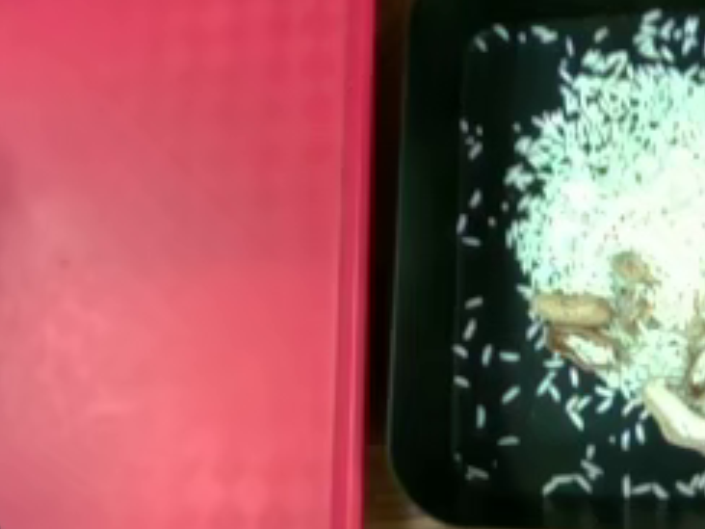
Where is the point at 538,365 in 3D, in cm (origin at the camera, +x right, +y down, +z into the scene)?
(6.2, 3.3, 30.6)

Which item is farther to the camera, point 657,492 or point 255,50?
point 255,50

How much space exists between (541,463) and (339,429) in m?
0.068

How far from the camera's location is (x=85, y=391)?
1.186 ft

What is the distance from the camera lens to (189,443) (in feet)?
1.124

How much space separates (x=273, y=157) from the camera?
356 mm

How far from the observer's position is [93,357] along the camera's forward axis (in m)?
0.364

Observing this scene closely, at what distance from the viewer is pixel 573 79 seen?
0.322 meters

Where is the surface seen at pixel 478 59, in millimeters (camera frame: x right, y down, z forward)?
(47, -75, 337)

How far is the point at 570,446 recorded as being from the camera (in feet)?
0.976

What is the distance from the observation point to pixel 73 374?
36.5 cm

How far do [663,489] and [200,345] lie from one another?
168mm

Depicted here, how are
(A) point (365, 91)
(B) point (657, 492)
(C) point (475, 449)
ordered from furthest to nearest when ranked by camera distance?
(A) point (365, 91) → (C) point (475, 449) → (B) point (657, 492)

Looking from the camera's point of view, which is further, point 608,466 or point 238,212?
point 238,212

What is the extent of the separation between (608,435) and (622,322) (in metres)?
0.036

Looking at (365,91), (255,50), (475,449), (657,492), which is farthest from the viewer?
(255,50)

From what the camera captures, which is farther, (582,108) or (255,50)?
(255,50)

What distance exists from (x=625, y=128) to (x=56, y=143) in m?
0.226

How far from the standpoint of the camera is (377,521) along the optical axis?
31.6 cm

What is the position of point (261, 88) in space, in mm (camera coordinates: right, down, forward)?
(-34, -68, 364)

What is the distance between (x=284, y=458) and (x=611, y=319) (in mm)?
121

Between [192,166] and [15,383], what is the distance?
0.105 meters

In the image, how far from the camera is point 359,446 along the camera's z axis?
30.7 cm
